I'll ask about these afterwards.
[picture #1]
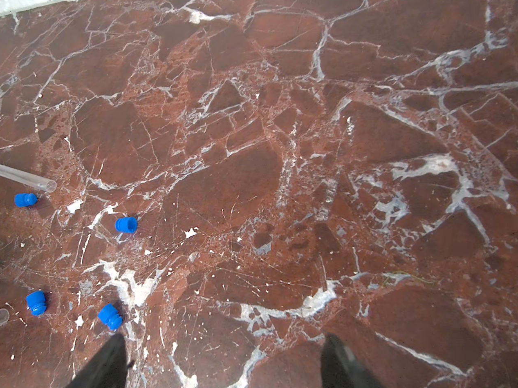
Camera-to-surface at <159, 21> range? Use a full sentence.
The camera is separated from the surface at <159, 21> by 39.3 cm.
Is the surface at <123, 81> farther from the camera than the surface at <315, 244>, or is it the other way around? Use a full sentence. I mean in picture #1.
Out of the surface at <123, 81> and the surface at <315, 244>, the one further from the camera is the surface at <123, 81>.
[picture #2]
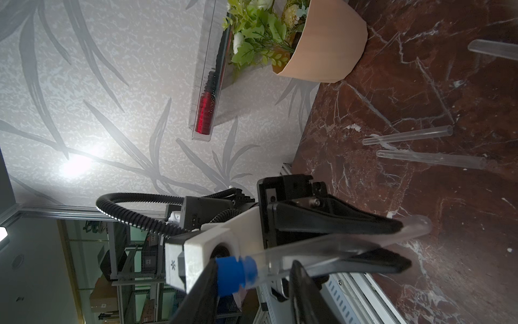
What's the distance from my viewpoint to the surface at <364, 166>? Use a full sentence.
The camera sees the surface at <364, 166> at a depth of 41.5 cm.
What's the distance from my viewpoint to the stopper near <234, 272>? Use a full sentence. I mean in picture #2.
Looking through the camera, the stopper near <234, 272> is about 8.3 cm away.
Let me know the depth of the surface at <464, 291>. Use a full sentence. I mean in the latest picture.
The camera sees the surface at <464, 291> at a depth of 24.6 cm.
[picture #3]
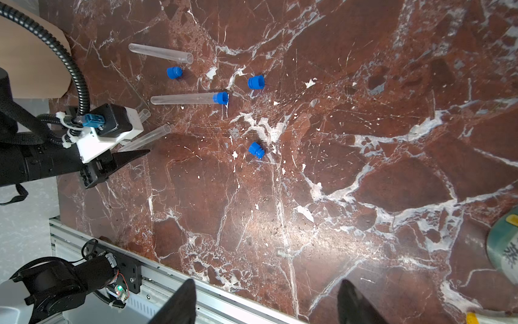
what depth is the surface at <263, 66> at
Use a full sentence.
The distance between the lens and the surface at <263, 66> is 28.8 cm.
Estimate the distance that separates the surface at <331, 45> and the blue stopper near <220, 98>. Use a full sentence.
The surface at <331, 45> and the blue stopper near <220, 98> sit about 15.9 cm from each other.
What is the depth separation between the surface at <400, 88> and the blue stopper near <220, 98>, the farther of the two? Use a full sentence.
The range offset of the blue stopper near <220, 98> beyond the surface at <400, 88> is 8.6 cm.
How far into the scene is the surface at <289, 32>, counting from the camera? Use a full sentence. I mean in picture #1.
The surface at <289, 32> appears at a camera distance of 34.8 cm.
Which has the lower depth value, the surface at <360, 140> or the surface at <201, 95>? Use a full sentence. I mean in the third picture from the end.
Checking the surface at <360, 140> against the surface at <201, 95>, the one with less depth is the surface at <360, 140>.
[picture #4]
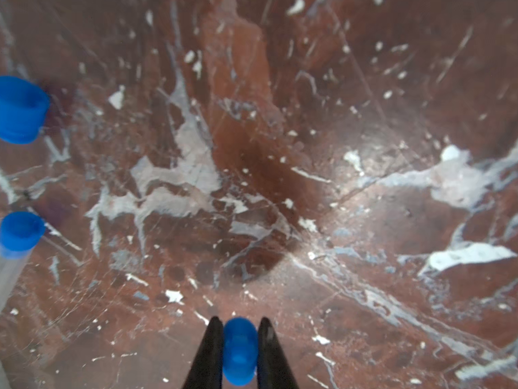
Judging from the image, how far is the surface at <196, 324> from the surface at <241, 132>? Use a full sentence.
Measured in 3D, the distance from the surface at <196, 324> to the surface at <241, 132> is 10.6 cm.
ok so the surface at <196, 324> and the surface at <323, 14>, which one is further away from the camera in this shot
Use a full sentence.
For the surface at <196, 324> versus the surface at <323, 14>, the deeper object is the surface at <196, 324>.
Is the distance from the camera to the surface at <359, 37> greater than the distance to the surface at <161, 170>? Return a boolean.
false
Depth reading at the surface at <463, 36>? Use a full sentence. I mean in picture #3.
The camera depth at the surface at <463, 36> is 19.5 cm.
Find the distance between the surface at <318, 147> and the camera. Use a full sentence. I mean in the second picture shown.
The surface at <318, 147> is at a depth of 57.8 cm.
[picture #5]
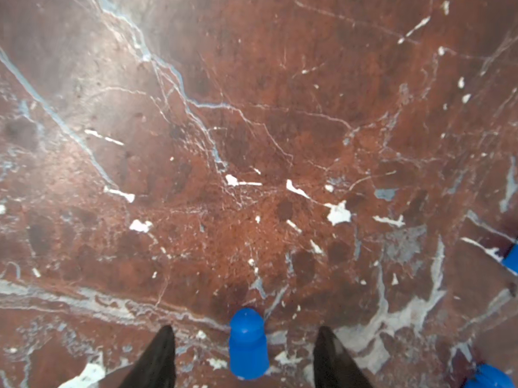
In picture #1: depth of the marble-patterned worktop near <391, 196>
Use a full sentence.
The z-distance from the camera to the marble-patterned worktop near <391, 196> is 26.9 cm.
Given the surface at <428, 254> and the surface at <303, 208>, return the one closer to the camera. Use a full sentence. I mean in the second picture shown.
Of the surface at <428, 254> and the surface at <303, 208>, nearest the camera position is the surface at <303, 208>.
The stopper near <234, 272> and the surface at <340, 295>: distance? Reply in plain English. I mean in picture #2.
Straight-line distance, the stopper near <234, 272> to the surface at <340, 295>: 47.4 cm.
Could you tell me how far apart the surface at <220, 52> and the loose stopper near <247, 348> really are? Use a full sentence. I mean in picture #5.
From the surface at <220, 52> to the loose stopper near <247, 348> it is 11.0 cm.
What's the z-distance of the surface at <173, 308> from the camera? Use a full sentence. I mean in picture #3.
The camera depth at the surface at <173, 308> is 7.4 cm.
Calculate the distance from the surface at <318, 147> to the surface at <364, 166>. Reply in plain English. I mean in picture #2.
Straight-line distance, the surface at <318, 147> to the surface at <364, 166>: 17.8 cm.
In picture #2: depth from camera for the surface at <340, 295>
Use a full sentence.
The distance between the camera and the surface at <340, 295> comes out to 42.9 cm.
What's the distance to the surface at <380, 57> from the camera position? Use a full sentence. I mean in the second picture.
Along the camera's viewing axis, the surface at <380, 57> is 40.7 cm out.
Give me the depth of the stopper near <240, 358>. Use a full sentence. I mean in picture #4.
The stopper near <240, 358> has a depth from the camera of 8.4 cm.
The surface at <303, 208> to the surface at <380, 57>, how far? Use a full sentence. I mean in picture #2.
The vector from the surface at <303, 208> to the surface at <380, 57> has a length of 44.2 cm.
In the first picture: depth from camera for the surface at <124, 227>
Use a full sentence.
The camera sees the surface at <124, 227> at a depth of 27.9 cm.
